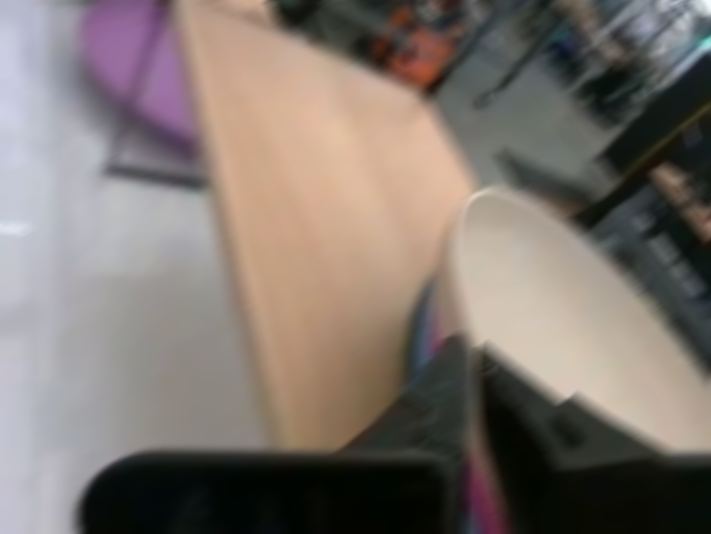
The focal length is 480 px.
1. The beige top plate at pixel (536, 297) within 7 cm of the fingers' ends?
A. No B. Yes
A
